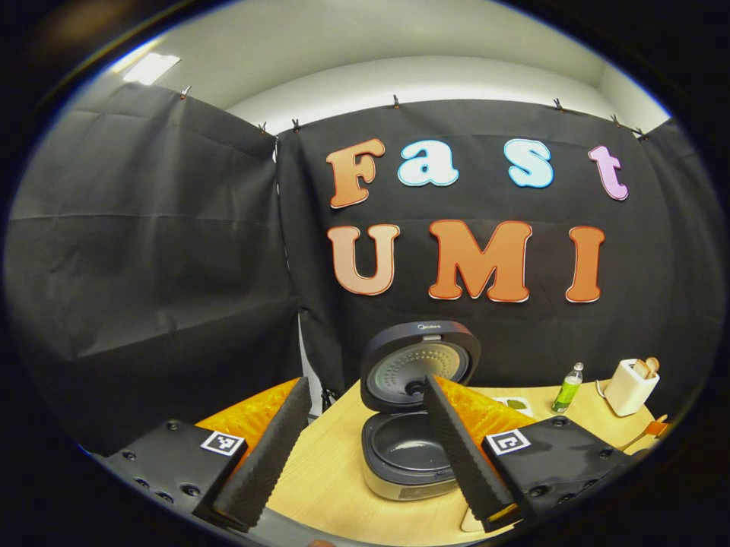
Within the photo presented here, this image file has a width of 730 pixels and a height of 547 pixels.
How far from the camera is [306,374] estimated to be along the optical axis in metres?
1.205

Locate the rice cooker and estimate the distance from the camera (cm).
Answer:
(408, 456), 37.9 cm

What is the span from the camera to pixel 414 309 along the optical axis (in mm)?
912

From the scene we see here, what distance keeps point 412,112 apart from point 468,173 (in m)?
0.432

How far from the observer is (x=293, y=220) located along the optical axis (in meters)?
1.120

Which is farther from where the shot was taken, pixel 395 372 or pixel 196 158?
pixel 196 158

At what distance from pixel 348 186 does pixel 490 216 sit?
1.944 feet

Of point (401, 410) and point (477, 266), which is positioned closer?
point (401, 410)

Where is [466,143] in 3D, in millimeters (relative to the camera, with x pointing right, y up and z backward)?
(399, 579, -768)

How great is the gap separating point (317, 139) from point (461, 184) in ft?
2.428

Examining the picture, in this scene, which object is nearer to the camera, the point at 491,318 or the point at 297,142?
the point at 491,318

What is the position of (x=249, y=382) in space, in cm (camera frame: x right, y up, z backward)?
(-47.0, -50.1, -81.3)

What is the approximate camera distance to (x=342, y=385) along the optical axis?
1199mm

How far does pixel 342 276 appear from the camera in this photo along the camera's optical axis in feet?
3.457

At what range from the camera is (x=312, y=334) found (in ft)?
3.831

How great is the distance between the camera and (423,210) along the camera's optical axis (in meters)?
0.862

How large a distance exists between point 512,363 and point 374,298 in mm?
641

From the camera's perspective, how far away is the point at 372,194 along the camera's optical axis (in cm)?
93.8
